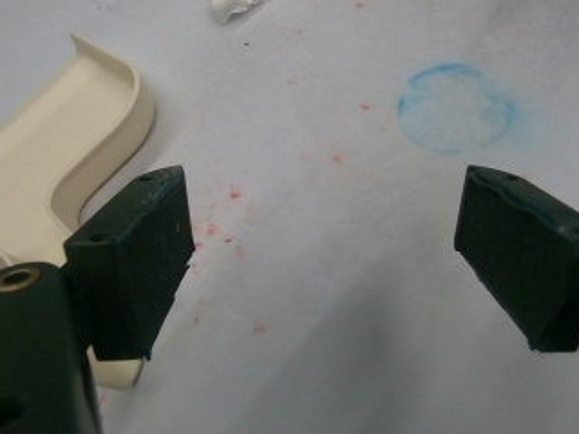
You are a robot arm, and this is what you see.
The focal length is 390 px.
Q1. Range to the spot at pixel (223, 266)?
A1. about 15.3 cm

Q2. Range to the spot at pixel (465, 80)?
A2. about 16.6 cm

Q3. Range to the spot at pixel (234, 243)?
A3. about 15.7 cm

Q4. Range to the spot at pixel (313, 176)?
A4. about 16.2 cm

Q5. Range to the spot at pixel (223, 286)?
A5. about 14.9 cm

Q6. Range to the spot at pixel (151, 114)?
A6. about 19.6 cm

